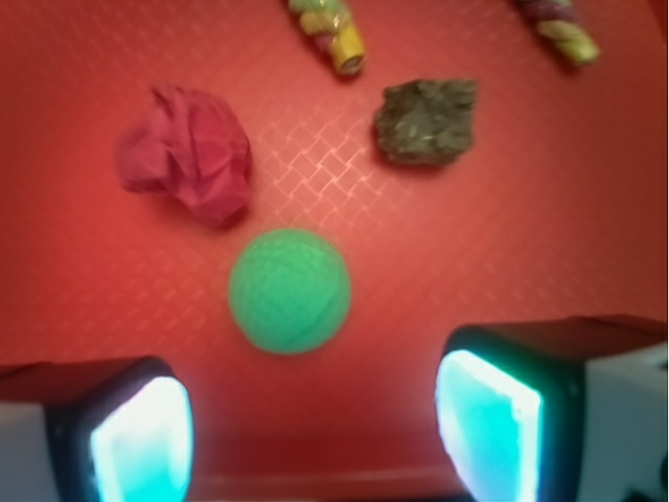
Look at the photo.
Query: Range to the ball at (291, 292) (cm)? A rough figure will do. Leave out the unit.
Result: 10
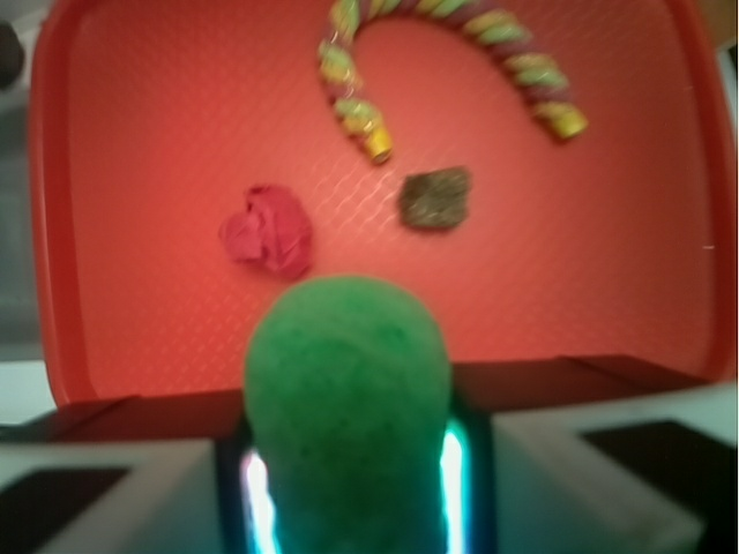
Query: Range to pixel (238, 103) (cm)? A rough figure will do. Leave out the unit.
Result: 21
